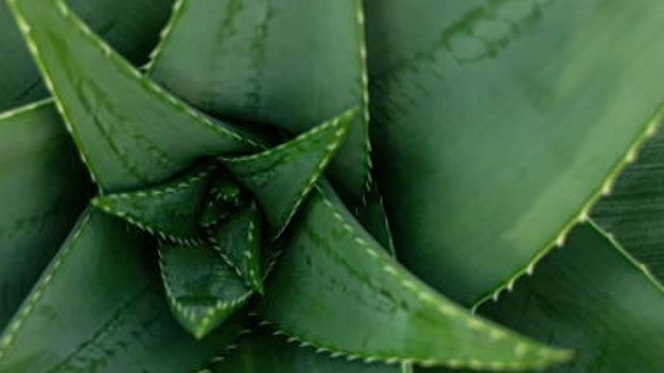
1. depth of the central rosette at (x=226, y=222)
No need to be exact. Don't use digits.
three hundred thirty-six millimetres
